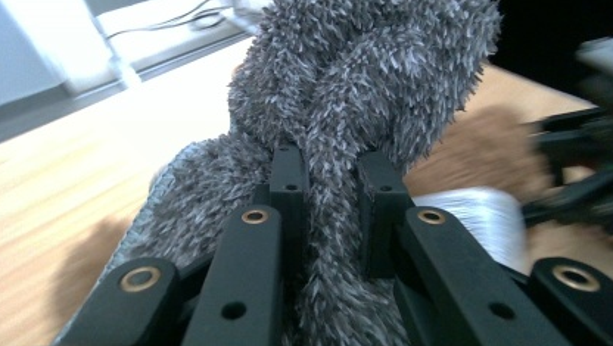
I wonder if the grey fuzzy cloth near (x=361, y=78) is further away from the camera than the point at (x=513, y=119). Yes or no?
no

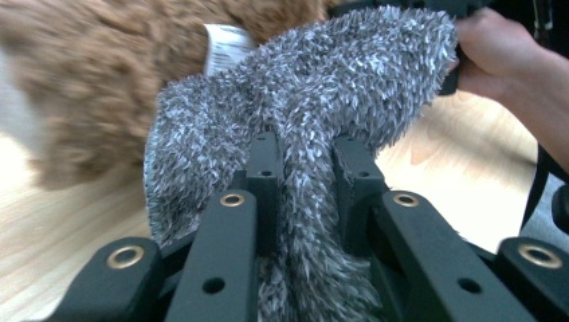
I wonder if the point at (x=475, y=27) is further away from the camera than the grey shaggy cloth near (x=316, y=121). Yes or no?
yes

